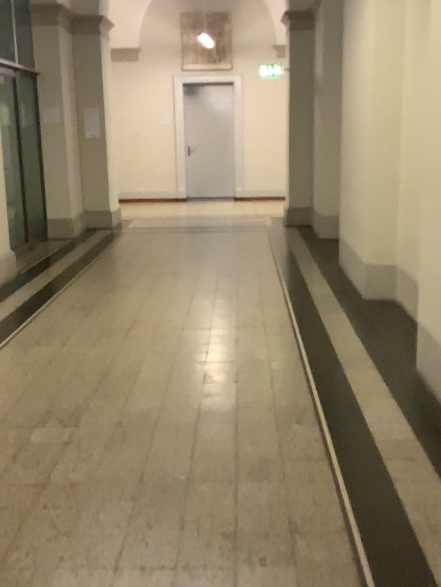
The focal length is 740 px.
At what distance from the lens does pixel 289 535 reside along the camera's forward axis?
2.69m

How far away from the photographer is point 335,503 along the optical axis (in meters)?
2.90

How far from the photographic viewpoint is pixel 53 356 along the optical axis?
4.81 m

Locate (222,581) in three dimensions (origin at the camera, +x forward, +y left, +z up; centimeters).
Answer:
(243, -1, -93)

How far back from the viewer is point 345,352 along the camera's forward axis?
4.79 meters

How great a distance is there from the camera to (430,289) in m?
4.14

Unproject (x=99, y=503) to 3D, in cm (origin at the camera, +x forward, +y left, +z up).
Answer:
(293, 47, -82)

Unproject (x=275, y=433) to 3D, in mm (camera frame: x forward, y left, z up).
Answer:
(3562, -262, -670)

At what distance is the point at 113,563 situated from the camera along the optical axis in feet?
8.31

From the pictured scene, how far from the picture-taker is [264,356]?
15.6 ft

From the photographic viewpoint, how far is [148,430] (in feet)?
11.9

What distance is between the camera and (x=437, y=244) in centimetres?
400
